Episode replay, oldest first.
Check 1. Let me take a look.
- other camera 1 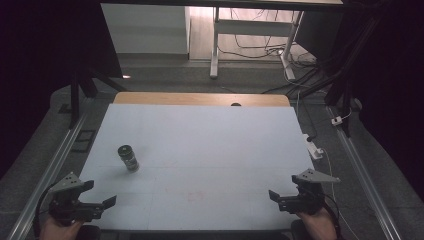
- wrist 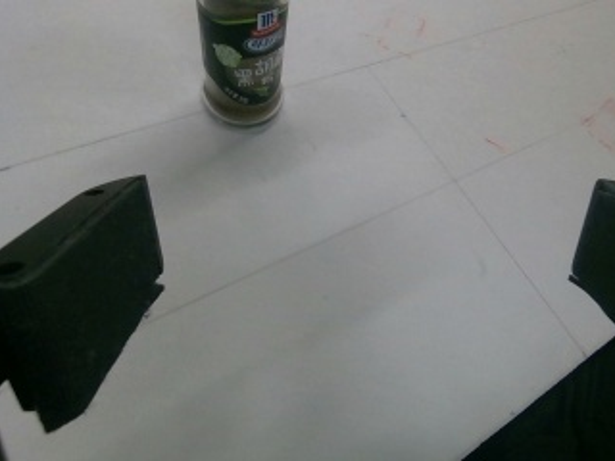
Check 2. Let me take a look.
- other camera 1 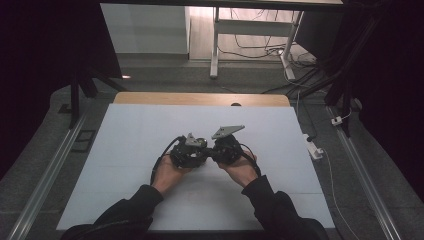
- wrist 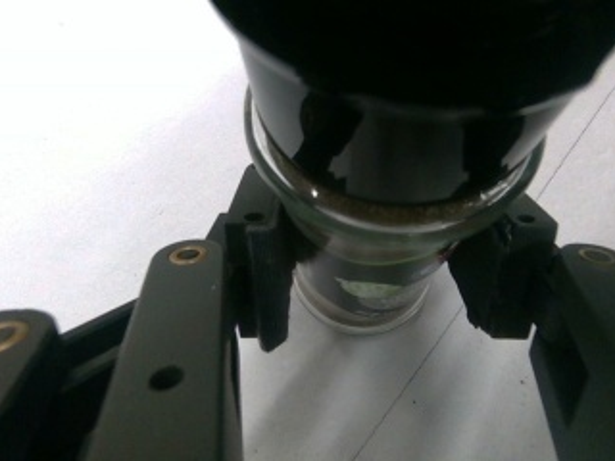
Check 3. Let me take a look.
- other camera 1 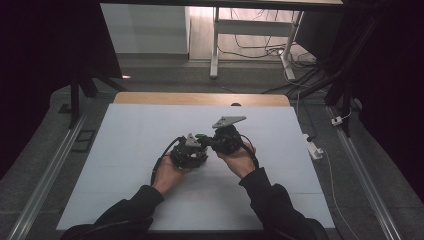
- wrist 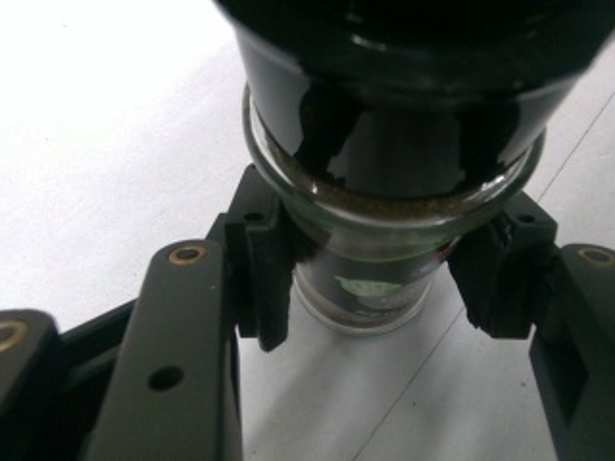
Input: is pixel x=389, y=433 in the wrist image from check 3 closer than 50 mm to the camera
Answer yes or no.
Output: no
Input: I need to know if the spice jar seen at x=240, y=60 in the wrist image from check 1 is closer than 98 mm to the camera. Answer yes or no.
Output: no
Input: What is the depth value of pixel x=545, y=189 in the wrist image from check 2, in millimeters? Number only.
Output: 137
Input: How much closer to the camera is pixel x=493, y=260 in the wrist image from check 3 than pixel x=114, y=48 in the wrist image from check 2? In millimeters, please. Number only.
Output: 107
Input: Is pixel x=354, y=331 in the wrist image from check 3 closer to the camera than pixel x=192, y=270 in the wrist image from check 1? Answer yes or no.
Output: yes
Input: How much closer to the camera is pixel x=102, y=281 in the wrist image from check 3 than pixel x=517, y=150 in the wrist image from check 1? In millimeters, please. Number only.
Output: 103
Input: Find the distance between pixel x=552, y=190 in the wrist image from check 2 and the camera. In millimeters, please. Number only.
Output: 137
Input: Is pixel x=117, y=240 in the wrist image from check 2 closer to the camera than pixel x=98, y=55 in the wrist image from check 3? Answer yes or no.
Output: yes
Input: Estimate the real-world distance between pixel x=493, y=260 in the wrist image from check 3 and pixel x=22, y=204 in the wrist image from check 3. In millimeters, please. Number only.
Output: 152
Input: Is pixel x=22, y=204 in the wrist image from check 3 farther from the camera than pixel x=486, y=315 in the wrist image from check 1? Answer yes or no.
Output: no
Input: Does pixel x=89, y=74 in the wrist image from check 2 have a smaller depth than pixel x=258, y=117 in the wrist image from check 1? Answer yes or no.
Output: yes
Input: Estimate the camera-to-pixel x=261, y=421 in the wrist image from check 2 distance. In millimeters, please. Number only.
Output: 116
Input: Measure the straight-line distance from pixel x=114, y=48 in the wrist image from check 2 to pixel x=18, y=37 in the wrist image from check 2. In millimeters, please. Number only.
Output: 40
